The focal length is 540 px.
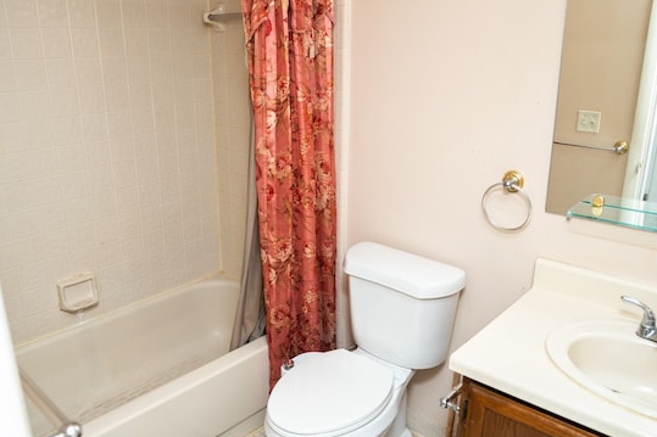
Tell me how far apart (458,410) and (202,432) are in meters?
1.04

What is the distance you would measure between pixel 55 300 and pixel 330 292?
1142 millimetres

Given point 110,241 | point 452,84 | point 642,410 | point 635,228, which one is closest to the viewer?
point 642,410

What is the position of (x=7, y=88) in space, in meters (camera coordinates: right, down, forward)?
(-1.16, -0.47, 1.92)

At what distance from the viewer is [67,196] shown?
2.16 metres

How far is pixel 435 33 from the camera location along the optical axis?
1791 mm

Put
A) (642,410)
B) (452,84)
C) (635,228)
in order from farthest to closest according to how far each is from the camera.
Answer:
1. (452,84)
2. (635,228)
3. (642,410)

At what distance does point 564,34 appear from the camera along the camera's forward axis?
5.03ft

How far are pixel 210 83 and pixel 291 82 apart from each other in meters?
0.84

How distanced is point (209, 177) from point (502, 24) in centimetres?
159

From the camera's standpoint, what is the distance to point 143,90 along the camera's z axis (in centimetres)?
234

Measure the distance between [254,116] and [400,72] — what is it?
542 millimetres

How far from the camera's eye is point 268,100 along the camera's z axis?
1.81 meters

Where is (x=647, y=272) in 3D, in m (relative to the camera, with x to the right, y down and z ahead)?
(0.89, 0.15, 1.52)

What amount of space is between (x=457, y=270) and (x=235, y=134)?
50.6 inches

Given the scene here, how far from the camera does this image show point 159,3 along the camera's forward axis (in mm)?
2318

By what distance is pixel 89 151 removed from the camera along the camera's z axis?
86.5 inches

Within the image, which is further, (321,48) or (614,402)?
(321,48)

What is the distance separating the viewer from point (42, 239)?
6.95 ft

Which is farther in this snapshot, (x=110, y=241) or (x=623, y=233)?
(x=110, y=241)

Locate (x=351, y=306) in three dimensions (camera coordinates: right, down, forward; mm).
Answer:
(86, 326, 1998)

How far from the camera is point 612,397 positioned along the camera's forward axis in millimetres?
1160

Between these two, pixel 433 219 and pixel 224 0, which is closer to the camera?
pixel 433 219
